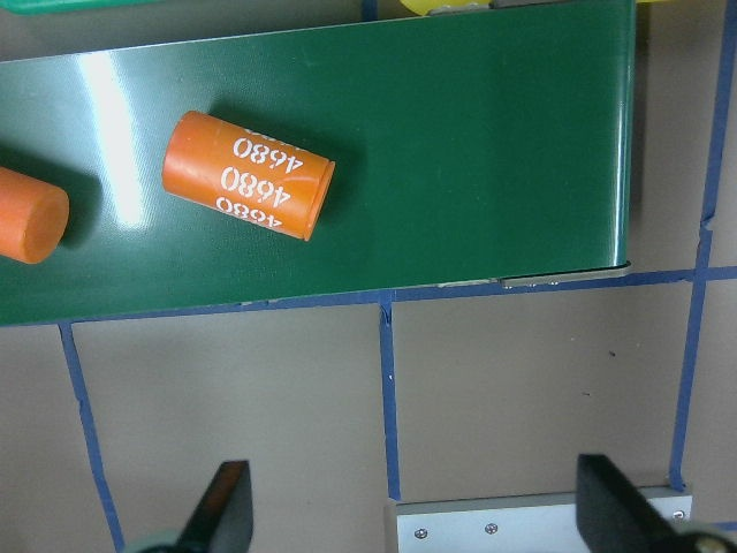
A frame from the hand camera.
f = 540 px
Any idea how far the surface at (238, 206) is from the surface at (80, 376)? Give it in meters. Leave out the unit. 0.24
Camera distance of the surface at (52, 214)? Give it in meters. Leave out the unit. 0.29
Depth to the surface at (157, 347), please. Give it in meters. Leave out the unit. 0.42
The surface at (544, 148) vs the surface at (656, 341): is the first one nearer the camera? yes
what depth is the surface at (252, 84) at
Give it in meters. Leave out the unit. 0.30
